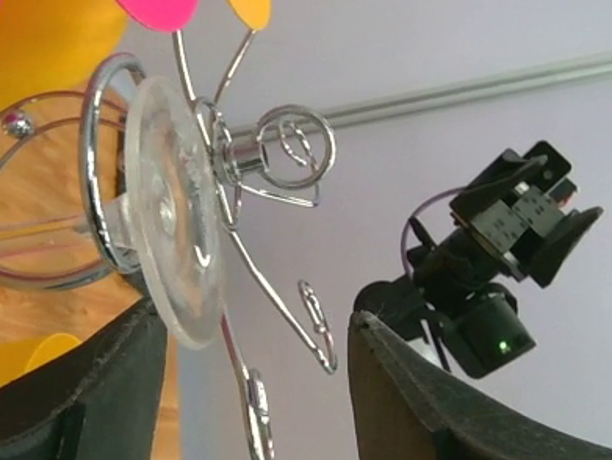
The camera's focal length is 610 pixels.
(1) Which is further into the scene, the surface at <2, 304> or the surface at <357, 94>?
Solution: the surface at <357, 94>
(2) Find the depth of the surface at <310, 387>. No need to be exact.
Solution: approx. 939 mm
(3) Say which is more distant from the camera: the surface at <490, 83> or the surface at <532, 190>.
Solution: the surface at <490, 83>
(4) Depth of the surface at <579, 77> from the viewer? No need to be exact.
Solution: approx. 976 mm
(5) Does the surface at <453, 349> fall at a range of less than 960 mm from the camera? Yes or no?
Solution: yes
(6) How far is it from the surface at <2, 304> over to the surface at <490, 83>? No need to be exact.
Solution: approx. 785 mm
